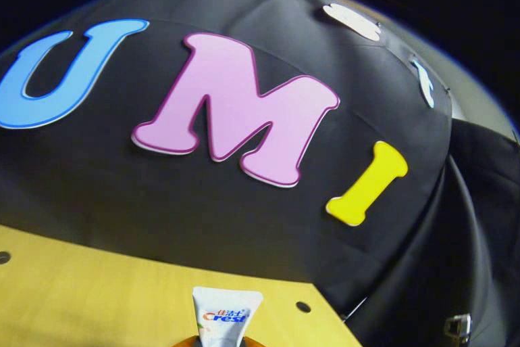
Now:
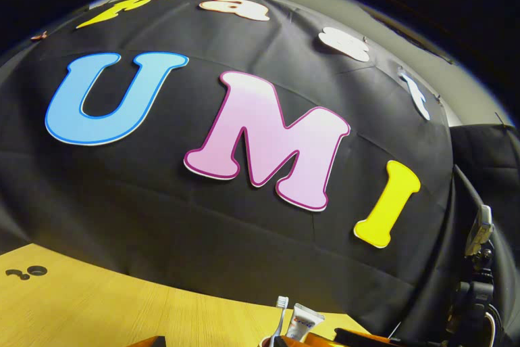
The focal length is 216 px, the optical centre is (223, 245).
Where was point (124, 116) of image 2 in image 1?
[66, 92]
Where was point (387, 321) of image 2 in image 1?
[352, 296]
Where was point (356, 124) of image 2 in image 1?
[347, 99]
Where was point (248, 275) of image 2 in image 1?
[209, 248]
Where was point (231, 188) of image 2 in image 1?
[188, 163]
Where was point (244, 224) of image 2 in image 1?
[203, 200]
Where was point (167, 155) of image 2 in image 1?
[115, 132]
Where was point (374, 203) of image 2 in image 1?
[353, 182]
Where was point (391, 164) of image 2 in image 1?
[379, 144]
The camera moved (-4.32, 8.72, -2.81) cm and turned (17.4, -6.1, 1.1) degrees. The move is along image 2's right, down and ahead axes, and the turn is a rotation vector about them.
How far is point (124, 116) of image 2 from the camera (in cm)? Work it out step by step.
Match in image 1: (66, 92)
Lens distortion: too large to triangulate
Depth ≈ 35.4 cm
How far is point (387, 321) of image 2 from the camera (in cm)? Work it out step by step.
Match in image 1: (352, 296)
Lens distortion: too large to triangulate
Depth ≈ 72.9 cm
